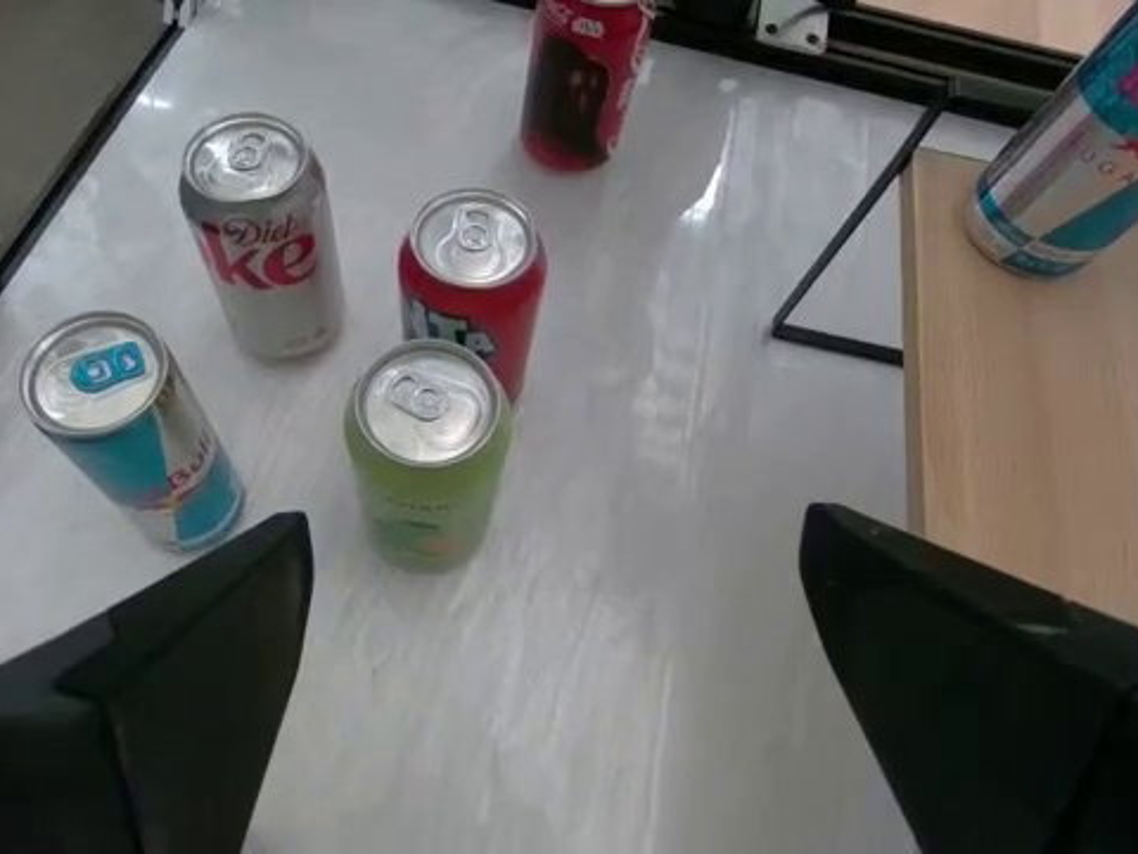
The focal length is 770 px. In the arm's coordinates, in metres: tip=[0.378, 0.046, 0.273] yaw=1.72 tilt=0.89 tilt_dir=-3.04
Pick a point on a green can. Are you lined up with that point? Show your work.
Green can: pixel (427, 451)
Spot straight below the gripper: (476, 777)
Offset right in the picture ≈ -0.025 m
Offset up in the picture ≈ 0.096 m
Picture right, in the arm's axes = (cos(yaw), sin(yaw)) = (cos(1.72), sin(1.72)) = (-0.149, 0.989)
Picture up, in the arm's axes = (-sin(yaw), cos(yaw)) = (-0.989, -0.149)
Move = offset right × picture right + offset up × picture up = -0.025 × (-0.149, 0.989) + 0.096 × (-0.989, -0.149) = (-0.091, -0.039) m
New position = tip + move = (0.378, 0.046) + (-0.091, -0.039) = (0.287, 0.007) m
Distance to move = √((-0.091)² + (-0.039)²) = 0.099 m
Lined up (within 0.02 m)? 0.099 ≥ 0.02, so no
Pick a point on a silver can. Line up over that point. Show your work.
Silver can: pixel (261, 226)
Spot straight below the gripper: (476, 777)
Offset right in the picture ≈ -0.102 m
Offset up in the picture ≈ 0.207 m
Picture right, in the arm's axes = (cos(yaw), sin(yaw)) = (cos(1.72), sin(1.72)) = (-0.149, 0.989)
Picture up, in the arm's axes = (-sin(yaw), cos(yaw)) = (-0.989, -0.149)
Move = offset right × picture right + offset up × picture up = -0.102 × (-0.149, 0.989) + 0.207 × (-0.989, -0.149) = (-0.190, -0.132) m
New position = tip + move = (0.378, 0.046) + (-0.190, -0.132) = (0.188, -0.086) m
Distance to move = √((-0.190)² + (-0.132)²) = 0.231 m
Lined up already (within 0.02 m)? 0.231 ≥ 0.02, so no
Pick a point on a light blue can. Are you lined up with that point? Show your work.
Light blue can: pixel (133, 428)
Spot straight below the gripper: (476, 777)
Offset right in the picture ≈ -0.129 m
Offset up in the picture ≈ 0.097 m
Picture right, in the arm's axes = (cos(yaw), sin(yaw)) = (cos(1.72), sin(1.72)) = (-0.149, 0.989)
Picture up, in the arm's axes = (-sin(yaw), cos(yaw)) = (-0.989, -0.149)
Move = offset right × picture right + offset up × picture up = -0.129 × (-0.149, 0.989) + 0.097 × (-0.989, -0.149) = (-0.077, -0.142) m
New position = tip + move = (0.378, 0.046) + (-0.077, -0.142) = (0.301, -0.096) m
Distance to move = √((-0.077)² + (-0.142)²) = 0.162 m
Lined up (within 0.02 m)? 0.162 ≥ 0.02, so no
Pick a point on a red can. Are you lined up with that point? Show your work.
Red can: pixel (475, 283)
Spot straight below the gripper: (476, 777)
Offset right in the picture ≈ -0.009 m
Offset up in the picture ≈ 0.171 m
Picture right, in the arm's axes = (cos(yaw), sin(yaw)) = (cos(1.72), sin(1.72)) = (-0.149, 0.989)
Picture up, in the arm's axes = (-sin(yaw), cos(yaw)) = (-0.989, -0.149)
Move = offset right × picture right + offset up × picture up = -0.009 × (-0.149, 0.989) + 0.171 × (-0.989, -0.149) = (-0.168, -0.034) m
New position = tip + move = (0.378, 0.046) + (-0.168, -0.034) = (0.210, 0.012) m
Distance to move = √((-0.168)² + (-0.034)²) = 0.171 m
Lined up (within 0.02 m)? 0.171 ≥ 0.02, so no
